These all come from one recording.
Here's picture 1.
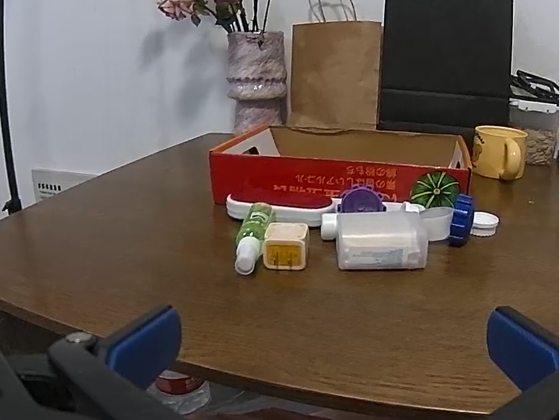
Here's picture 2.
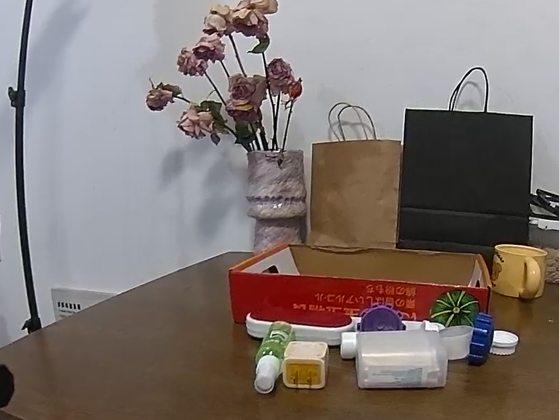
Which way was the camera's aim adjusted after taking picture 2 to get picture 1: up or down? down
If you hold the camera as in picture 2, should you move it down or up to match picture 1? down
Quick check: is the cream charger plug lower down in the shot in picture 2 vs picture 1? yes
